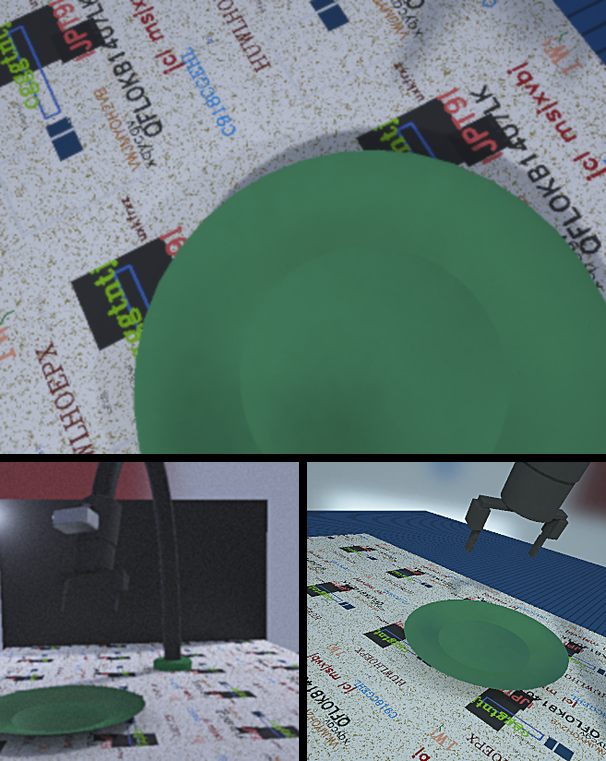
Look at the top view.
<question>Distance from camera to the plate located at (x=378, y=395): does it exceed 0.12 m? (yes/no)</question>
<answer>Yes</answer>
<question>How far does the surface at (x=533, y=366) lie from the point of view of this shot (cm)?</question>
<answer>26.0 cm</answer>
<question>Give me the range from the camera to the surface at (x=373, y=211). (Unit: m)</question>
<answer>0.290 m</answer>
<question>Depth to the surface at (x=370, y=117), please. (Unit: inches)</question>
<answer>12.7 in</answer>
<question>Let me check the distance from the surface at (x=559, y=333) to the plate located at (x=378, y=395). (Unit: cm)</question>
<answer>10.3 cm</answer>
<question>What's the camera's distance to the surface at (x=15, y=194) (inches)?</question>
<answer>12.3 in</answer>
